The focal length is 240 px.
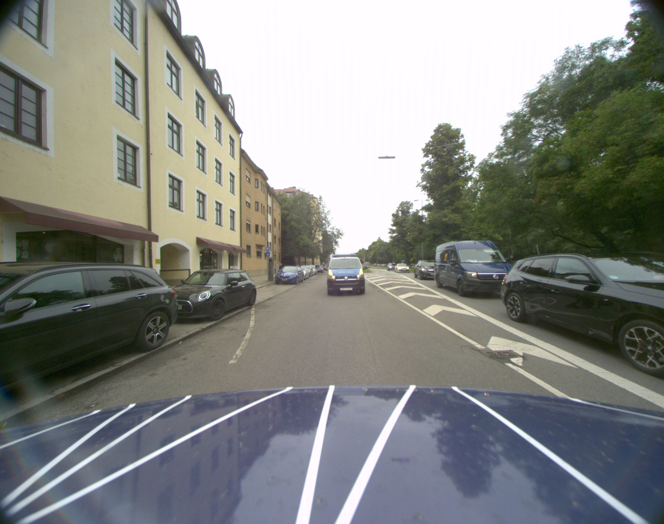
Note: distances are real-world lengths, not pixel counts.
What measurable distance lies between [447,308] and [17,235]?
13308 mm

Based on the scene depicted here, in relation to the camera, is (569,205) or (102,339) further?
(569,205)

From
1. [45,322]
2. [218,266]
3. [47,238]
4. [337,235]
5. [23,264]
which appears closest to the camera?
[45,322]

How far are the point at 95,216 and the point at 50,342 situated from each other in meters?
8.65

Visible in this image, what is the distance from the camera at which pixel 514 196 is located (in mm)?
18213

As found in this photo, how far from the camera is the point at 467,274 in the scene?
9.77 m

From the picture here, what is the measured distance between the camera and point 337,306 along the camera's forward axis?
927cm

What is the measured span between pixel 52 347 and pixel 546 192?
18.2 metres

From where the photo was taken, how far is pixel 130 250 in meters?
10.7

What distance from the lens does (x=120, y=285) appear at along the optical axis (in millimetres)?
4127

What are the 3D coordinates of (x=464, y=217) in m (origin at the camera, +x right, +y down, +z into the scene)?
(17.80, -5.88, 32.01)

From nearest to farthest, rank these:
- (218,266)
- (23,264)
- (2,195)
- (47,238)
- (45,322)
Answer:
1. (45,322)
2. (2,195)
3. (23,264)
4. (47,238)
5. (218,266)

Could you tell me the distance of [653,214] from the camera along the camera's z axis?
1194 cm

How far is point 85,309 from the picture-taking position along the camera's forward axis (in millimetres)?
3404

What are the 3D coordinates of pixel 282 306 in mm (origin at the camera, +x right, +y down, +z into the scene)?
(-2006, 1798, 9642)

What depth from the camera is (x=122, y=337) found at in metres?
3.79

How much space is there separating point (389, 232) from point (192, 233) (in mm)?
47625

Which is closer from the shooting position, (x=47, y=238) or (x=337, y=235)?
(x=47, y=238)

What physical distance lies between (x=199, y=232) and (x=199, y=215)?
1.35 meters

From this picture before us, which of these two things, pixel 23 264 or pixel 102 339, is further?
pixel 23 264

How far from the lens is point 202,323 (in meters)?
6.29

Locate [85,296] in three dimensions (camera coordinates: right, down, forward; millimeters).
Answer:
(-3556, 495, 3451)

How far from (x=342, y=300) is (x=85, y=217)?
33.5 ft
